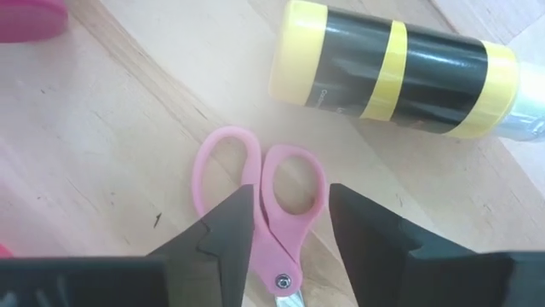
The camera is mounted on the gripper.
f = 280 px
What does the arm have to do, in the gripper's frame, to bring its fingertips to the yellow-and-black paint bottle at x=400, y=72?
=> The fingertips need to go 1.1 inches to the right, 1.9 inches up and 0.3 inches back.
